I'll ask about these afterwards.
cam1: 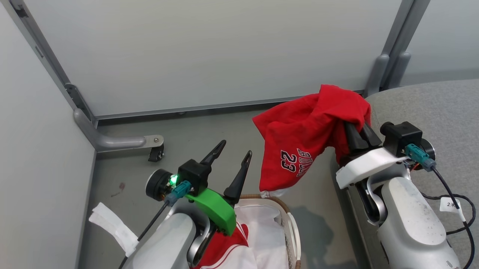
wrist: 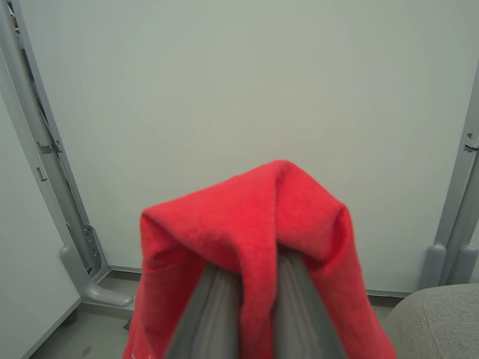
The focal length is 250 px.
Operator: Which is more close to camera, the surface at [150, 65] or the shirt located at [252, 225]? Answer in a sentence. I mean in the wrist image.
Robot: Pretty sure it's the shirt located at [252, 225].
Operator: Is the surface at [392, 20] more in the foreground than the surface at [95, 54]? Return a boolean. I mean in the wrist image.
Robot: true
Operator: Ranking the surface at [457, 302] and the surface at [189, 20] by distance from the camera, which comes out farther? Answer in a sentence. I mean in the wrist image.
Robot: The surface at [189, 20] is farther.
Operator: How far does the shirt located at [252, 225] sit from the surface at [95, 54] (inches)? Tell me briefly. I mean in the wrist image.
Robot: Close to 26 in.
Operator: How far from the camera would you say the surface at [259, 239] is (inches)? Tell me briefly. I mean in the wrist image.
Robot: 3 in, roughly.
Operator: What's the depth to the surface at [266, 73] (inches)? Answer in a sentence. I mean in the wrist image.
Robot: It's about 20 in away.
